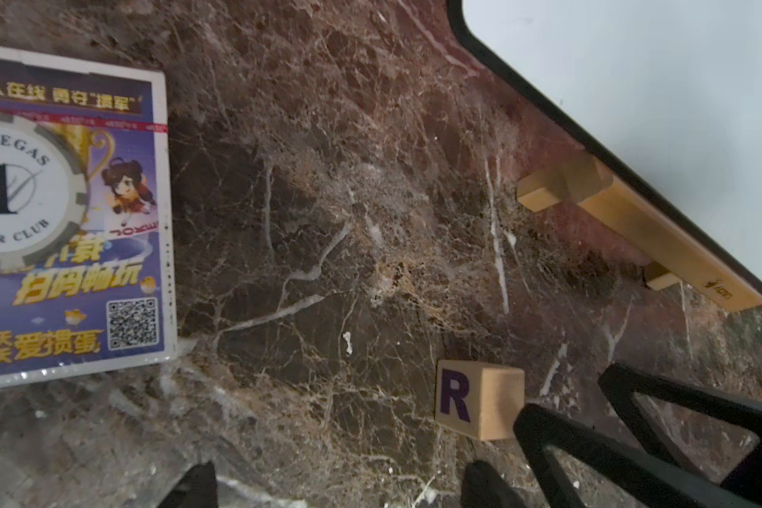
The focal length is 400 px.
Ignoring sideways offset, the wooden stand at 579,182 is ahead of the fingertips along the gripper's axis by 13.3 cm.
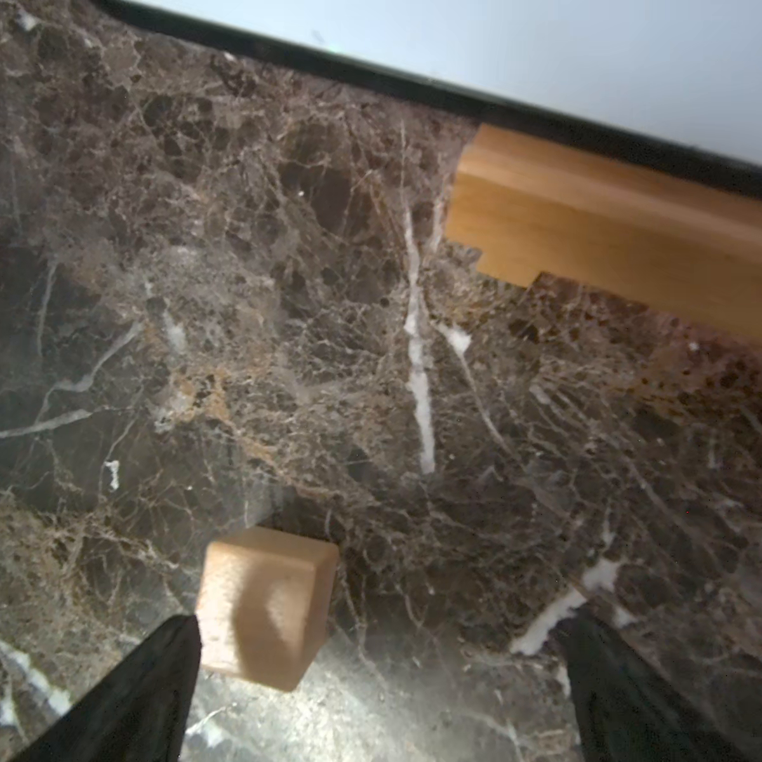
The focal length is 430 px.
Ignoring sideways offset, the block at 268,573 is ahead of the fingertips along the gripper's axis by 1.6 cm.
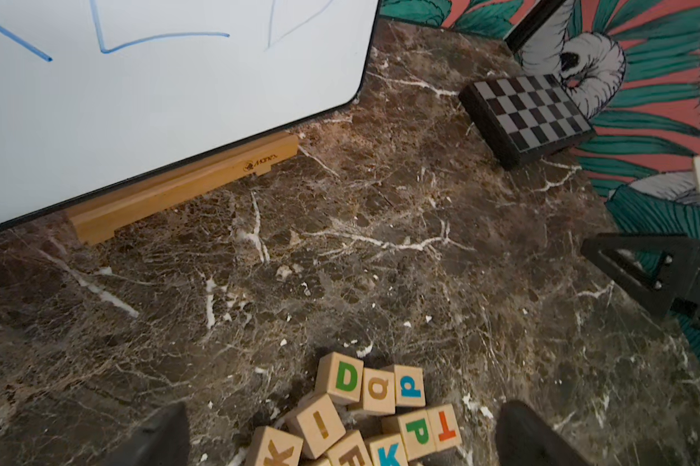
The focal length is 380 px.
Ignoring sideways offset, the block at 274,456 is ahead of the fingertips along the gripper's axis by 9.4 cm.
